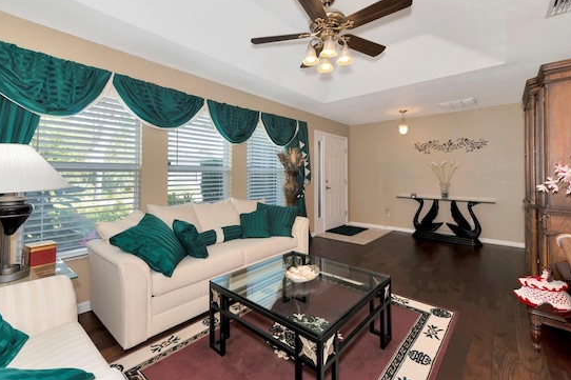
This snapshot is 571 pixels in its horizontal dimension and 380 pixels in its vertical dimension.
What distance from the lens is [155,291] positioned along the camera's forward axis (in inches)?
76.6

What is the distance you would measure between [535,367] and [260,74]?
3655mm

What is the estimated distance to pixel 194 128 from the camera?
345cm

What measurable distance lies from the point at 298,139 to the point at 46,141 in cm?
354

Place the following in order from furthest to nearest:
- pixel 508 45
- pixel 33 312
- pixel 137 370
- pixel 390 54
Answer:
pixel 390 54 → pixel 508 45 → pixel 137 370 → pixel 33 312

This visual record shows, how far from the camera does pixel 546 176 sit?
7.42ft

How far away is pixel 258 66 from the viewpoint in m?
3.37

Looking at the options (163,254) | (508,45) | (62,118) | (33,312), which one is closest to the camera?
(33,312)

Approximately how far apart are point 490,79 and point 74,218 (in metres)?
5.15

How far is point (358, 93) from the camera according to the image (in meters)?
4.27

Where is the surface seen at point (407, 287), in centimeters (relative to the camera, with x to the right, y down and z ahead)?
(131, 106, 290)

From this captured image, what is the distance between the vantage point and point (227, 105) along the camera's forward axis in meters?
3.63

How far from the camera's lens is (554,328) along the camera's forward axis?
7.05 feet

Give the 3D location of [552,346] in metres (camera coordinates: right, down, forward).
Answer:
(1.90, 1.12, 1.92)

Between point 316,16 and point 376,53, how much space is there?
2.67 ft

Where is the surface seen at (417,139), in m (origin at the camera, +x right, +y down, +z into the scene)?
(2.77, -1.06, 5.67)

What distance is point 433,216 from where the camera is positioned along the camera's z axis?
519cm

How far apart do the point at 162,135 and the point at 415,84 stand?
3.42m

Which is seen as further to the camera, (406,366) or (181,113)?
(181,113)

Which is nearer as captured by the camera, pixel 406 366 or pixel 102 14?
pixel 406 366

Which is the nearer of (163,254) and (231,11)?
(163,254)

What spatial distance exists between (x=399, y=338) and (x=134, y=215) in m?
2.51

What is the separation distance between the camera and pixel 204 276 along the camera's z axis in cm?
228
